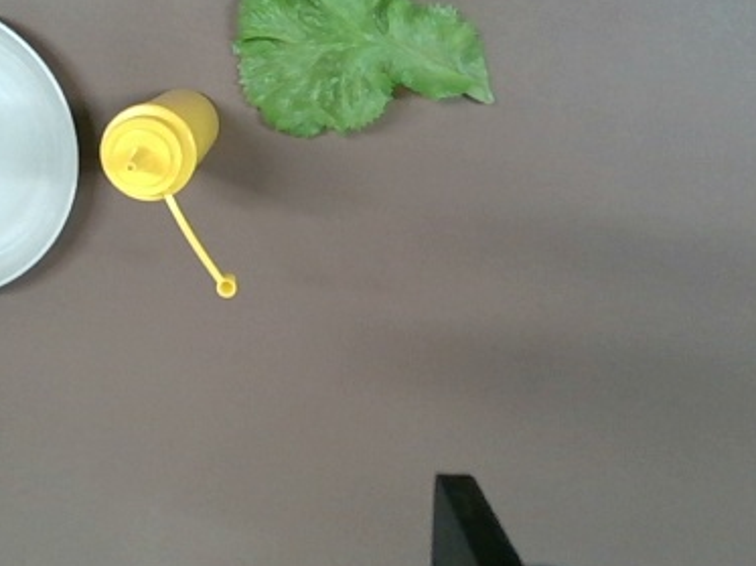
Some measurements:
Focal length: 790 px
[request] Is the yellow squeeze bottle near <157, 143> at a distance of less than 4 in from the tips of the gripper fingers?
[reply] No.
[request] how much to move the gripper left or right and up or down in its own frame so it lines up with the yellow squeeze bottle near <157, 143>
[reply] 3.7 cm left, 6.5 cm up.
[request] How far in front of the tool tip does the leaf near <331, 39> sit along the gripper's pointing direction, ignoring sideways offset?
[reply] 34.6 cm.
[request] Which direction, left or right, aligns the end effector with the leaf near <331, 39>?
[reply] Right.
